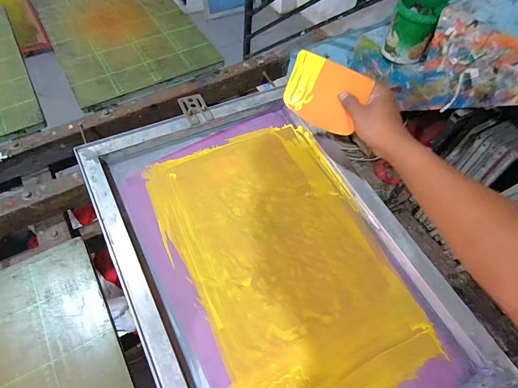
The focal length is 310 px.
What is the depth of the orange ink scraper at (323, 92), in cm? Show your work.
Endpoints: (291, 71), (365, 104)
True size ~ 13.2 cm
Size in pixels = sqrt((365 - 291)**2 + (104 - 71)**2) = 81 px
Depth = focal length * true size / size in pixels = 310 * 13.2 / 81 = 50.5 cm
